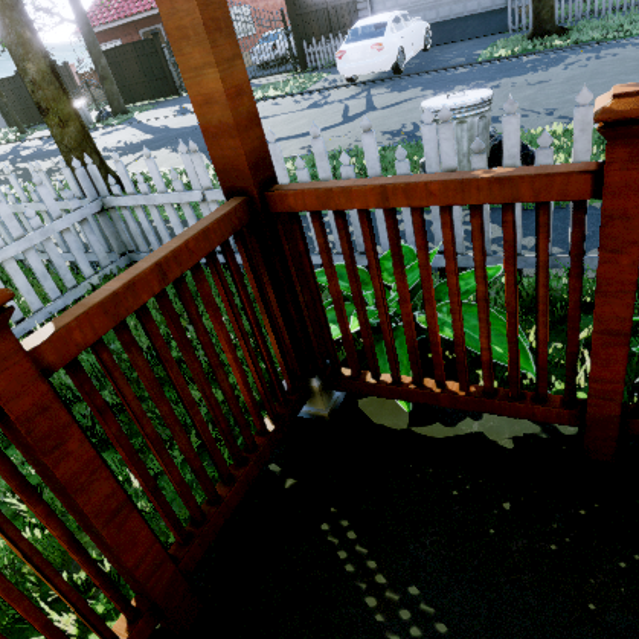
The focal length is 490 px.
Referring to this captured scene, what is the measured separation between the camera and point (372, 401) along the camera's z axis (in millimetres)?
1994

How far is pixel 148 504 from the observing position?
235 cm

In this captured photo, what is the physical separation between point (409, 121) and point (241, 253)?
26.7 feet

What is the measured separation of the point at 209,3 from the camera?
1289mm

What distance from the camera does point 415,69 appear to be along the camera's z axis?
45.4ft

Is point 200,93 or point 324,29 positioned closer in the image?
point 200,93

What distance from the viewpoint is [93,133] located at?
18575mm

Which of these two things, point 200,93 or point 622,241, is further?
point 200,93

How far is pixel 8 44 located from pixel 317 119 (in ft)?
18.7

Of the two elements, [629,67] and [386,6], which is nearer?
[629,67]

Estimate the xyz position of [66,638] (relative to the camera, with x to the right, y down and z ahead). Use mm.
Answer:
(-557, 705, 1111)

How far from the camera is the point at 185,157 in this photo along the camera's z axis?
12.9ft

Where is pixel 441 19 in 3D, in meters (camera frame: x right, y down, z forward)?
(4.50, -11.00, 17.60)

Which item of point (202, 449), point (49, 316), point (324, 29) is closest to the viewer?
point (202, 449)

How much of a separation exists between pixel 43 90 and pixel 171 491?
25.3 feet

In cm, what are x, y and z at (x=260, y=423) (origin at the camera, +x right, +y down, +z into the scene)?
(-20, 36, 169)

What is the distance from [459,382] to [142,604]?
113cm

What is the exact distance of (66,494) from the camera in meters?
1.08

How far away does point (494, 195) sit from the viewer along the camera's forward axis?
3.96 feet

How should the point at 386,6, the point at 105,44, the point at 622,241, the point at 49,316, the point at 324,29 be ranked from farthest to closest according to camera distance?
the point at 105,44, the point at 324,29, the point at 386,6, the point at 49,316, the point at 622,241

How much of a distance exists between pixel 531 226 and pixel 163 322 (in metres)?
3.10

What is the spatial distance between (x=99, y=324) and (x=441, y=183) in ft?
2.93

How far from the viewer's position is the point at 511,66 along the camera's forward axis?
36.1 feet
